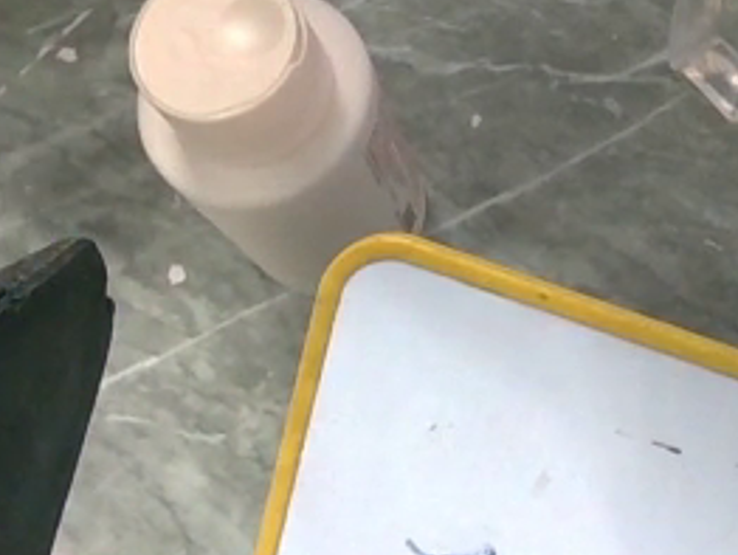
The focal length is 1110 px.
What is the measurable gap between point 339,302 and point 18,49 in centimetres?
26.0

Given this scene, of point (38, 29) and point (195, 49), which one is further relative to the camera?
point (38, 29)

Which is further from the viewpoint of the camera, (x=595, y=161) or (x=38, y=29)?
(x=38, y=29)

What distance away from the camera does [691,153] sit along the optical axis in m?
0.416

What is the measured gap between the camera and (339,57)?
12.14 inches

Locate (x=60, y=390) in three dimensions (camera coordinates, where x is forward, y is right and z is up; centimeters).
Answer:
(14.0, -3.7, -1.3)

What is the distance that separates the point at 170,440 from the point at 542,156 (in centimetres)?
17.5

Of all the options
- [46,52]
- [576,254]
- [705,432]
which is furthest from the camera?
[46,52]

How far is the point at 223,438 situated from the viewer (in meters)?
0.424

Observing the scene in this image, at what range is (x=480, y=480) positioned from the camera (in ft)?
0.956

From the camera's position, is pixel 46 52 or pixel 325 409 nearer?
pixel 325 409

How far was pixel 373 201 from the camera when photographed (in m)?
0.354

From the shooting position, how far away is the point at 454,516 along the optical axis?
0.297m

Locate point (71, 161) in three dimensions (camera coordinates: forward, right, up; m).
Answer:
(0.463, -0.121, 0.048)

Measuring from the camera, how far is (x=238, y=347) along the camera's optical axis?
16.97 inches

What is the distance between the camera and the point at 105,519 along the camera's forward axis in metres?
0.425

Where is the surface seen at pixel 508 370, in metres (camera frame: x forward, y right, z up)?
(0.279, 0.035, -0.023)

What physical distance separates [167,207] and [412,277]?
195 mm

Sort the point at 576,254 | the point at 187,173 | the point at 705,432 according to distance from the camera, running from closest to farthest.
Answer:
1. the point at 705,432
2. the point at 187,173
3. the point at 576,254

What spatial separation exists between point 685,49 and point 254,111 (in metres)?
0.191

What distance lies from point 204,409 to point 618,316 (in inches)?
8.07

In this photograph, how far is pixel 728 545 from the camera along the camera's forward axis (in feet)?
0.897

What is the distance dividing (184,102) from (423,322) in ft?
0.272
